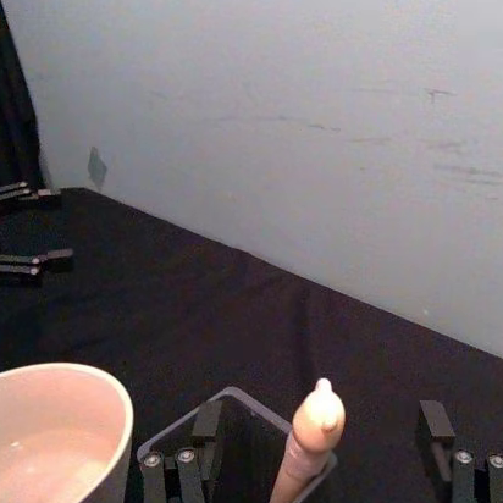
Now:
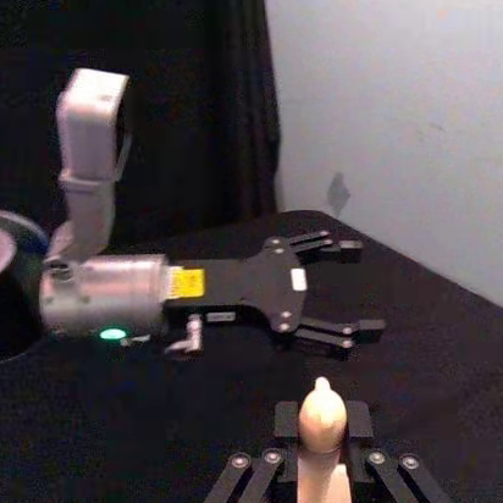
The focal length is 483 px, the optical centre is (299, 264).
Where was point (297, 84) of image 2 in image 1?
[41, 62]
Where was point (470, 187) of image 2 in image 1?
[194, 146]
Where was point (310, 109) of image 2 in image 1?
[57, 86]
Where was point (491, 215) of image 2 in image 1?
[213, 169]
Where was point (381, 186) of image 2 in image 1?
[130, 155]
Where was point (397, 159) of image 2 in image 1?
[137, 128]
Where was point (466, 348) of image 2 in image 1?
[196, 280]
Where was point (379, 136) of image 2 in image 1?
[119, 108]
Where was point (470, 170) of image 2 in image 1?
[192, 131]
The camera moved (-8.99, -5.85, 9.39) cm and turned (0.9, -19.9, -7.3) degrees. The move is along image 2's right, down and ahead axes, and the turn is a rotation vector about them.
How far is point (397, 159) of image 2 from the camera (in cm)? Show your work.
Same point in image 1: (137, 128)
Lens distortion: small
Corrected for the turn = (137, 128) rotated by (-0.9, 19.9, 7.3) degrees = (327, 134)
Shift in x = 327 - 397 = -70 px
Pixels from centre = 327 - 299 = 28 px
Depth = (focal length * move right - pixels from centre * move ahead) / shift = (483 * (-8.99) - 28 * 9.39) / (-70) = (-4342.17 - 262.92) / (-70) = -4605.09 / (-70) = 65.8 cm
